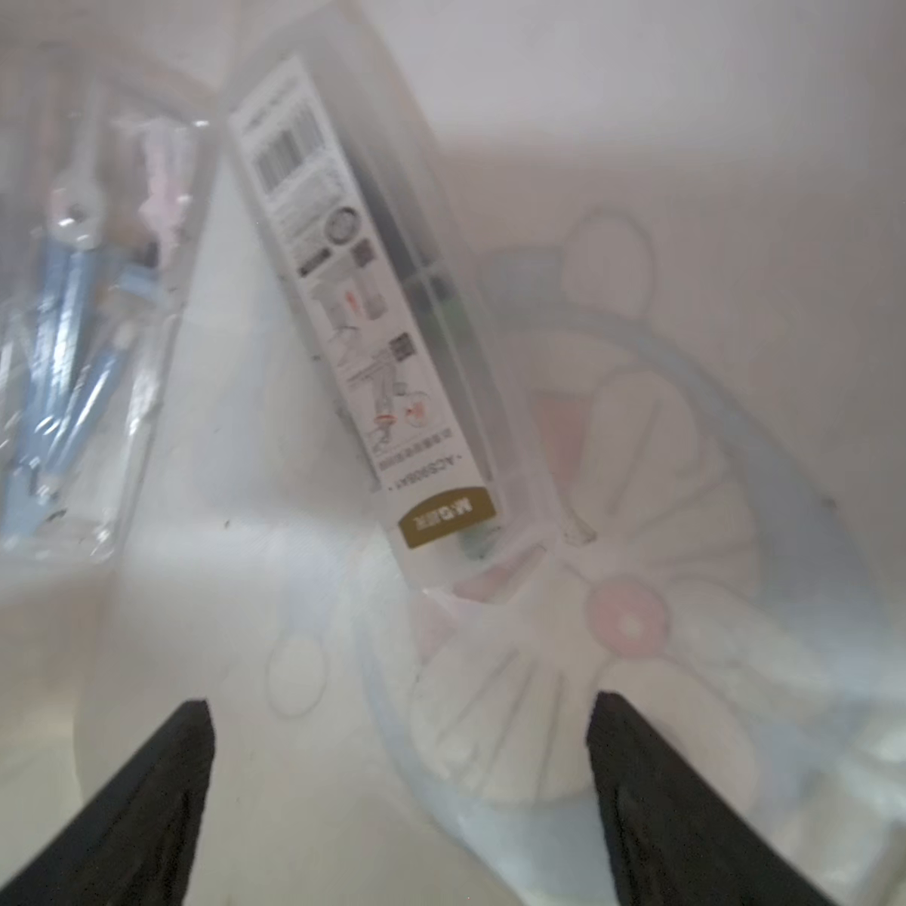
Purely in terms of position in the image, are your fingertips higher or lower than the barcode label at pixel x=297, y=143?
lower
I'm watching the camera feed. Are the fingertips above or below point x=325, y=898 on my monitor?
above
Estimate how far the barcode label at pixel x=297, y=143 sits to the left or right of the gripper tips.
left by 2.5 centimeters
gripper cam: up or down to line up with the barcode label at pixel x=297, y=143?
up
